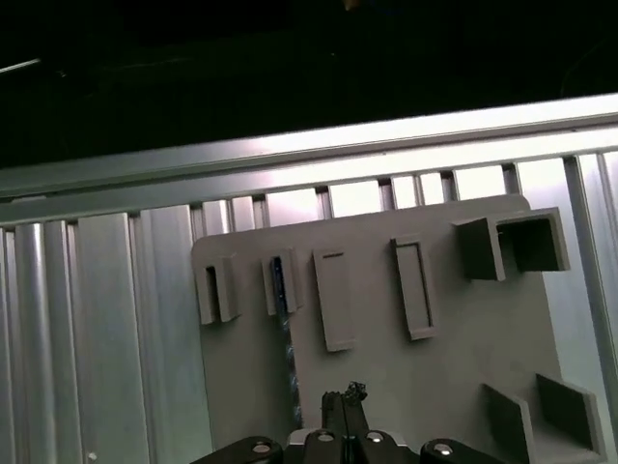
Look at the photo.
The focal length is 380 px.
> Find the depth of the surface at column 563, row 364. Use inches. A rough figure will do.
9 inches
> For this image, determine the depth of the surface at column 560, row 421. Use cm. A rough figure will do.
21 centimetres
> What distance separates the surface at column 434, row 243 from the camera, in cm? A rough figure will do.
23 centimetres
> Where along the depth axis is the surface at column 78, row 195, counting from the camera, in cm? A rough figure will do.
24 centimetres
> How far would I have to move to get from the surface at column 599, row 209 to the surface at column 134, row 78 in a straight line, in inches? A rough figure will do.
41 inches
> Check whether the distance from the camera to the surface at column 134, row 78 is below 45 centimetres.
no
